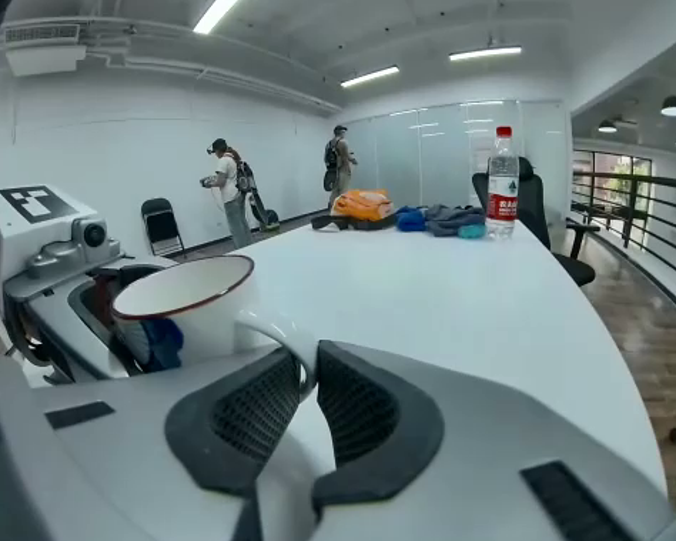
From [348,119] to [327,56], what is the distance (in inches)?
70.07

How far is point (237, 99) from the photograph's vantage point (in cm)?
302.2

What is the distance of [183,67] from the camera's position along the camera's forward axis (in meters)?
1.77

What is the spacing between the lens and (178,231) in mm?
2976

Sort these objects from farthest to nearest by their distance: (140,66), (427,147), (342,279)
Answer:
(427,147) > (140,66) > (342,279)

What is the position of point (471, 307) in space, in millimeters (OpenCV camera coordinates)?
(154, 46, 237)

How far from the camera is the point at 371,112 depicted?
465.9cm

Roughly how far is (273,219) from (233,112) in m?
2.37

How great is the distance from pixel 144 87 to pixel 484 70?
6431 mm

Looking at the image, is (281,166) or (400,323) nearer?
(400,323)

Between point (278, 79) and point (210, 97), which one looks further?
point (278, 79)

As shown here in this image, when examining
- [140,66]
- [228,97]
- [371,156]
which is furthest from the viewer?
[371,156]

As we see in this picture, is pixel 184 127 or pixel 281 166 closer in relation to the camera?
pixel 184 127

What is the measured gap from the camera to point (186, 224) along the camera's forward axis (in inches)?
119.90

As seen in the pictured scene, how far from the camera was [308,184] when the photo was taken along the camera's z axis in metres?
5.30

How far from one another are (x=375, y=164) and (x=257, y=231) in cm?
346.1

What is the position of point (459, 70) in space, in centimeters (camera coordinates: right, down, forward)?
(286.1, -416.2, 323.9)

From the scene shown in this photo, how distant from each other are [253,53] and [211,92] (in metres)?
1.16

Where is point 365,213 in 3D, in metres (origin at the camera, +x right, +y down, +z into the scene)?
(0.074, -0.146, 0.545)

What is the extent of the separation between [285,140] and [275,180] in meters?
1.00

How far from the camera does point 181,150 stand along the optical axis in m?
2.59

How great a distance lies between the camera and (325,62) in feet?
11.92

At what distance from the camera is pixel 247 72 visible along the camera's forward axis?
106.29 inches
